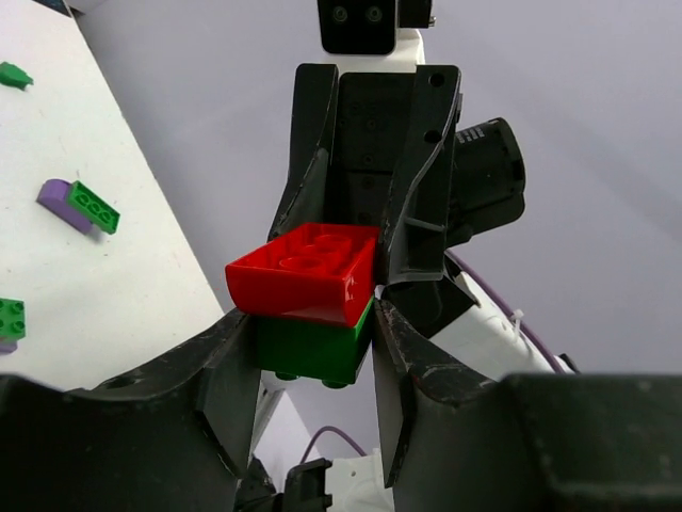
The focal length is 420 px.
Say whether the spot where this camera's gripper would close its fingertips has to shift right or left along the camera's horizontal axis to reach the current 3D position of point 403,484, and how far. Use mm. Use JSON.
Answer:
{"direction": "right", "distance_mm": 18}

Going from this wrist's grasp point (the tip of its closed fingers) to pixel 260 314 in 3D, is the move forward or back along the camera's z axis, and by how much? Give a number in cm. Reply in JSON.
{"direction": "back", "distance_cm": 3.1}

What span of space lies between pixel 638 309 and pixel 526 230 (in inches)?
8.91

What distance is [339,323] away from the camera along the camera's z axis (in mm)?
113

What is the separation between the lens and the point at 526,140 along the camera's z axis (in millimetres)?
644

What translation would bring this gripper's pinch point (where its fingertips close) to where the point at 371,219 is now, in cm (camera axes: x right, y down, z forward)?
(2.5, -3.8, 6.6)

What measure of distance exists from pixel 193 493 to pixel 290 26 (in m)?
0.723

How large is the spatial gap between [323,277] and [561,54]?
686 millimetres

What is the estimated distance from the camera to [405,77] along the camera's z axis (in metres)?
0.206

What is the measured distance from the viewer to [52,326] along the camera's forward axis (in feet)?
1.340

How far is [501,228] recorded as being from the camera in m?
0.676

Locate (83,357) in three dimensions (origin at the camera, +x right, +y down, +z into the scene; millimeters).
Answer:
(-258, 101, 429)

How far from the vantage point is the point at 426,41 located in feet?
2.081

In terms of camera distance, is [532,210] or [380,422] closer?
[380,422]

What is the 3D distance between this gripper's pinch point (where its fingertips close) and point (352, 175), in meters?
0.091

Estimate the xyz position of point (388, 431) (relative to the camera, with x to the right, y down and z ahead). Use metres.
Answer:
(0.013, 0.040, 0.096)

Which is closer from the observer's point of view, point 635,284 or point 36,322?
point 36,322

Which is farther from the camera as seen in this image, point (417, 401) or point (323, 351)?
point (323, 351)

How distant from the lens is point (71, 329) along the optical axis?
1.405 feet

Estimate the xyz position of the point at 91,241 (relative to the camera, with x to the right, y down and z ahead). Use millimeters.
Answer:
(-291, -22, 500)

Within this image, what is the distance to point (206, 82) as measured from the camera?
0.701 meters

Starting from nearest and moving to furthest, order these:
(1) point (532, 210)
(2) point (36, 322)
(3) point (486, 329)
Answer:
1. (3) point (486, 329)
2. (2) point (36, 322)
3. (1) point (532, 210)

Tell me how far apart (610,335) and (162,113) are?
848 millimetres

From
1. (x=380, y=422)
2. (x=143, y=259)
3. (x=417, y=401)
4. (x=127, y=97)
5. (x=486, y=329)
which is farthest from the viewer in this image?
(x=127, y=97)

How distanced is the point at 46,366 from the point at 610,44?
2.681 ft

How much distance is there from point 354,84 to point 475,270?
1.790 feet

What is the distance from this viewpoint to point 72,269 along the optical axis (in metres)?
0.459
